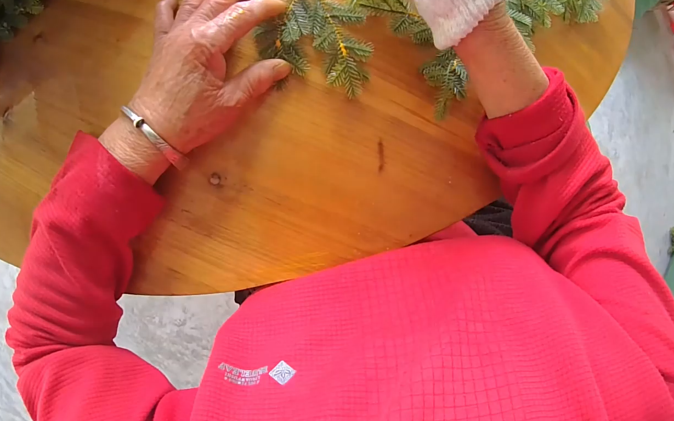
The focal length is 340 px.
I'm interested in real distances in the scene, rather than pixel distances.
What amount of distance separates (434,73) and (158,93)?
0.19 metres

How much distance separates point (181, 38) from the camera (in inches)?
6.38

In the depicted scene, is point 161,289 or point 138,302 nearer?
point 161,289

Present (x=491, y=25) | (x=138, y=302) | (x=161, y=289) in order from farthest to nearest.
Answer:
(x=138, y=302) > (x=161, y=289) > (x=491, y=25)

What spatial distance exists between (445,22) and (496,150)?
103 millimetres

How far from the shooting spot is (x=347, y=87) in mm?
226

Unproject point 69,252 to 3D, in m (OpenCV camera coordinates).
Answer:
(-0.171, 0.030, 0.166)

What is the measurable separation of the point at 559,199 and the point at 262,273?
0.23 m

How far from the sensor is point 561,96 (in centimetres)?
17.5

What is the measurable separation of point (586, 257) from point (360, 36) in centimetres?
23.8

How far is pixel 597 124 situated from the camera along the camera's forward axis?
3.403 feet

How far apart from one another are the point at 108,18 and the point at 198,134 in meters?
0.16

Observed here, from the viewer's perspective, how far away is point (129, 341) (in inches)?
37.29

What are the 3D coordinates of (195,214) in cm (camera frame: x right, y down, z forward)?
(-10.4, 0.4, 23.5)

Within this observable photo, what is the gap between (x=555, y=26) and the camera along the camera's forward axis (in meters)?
0.24

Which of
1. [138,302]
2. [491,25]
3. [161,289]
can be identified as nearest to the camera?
[491,25]

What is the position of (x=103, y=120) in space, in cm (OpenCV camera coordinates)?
(-18.1, -6.7, 20.9)

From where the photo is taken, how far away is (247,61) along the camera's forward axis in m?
0.23

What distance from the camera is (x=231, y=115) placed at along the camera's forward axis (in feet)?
0.66

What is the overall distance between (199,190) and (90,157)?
8.6 cm

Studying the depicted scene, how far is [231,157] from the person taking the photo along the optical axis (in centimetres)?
23.3
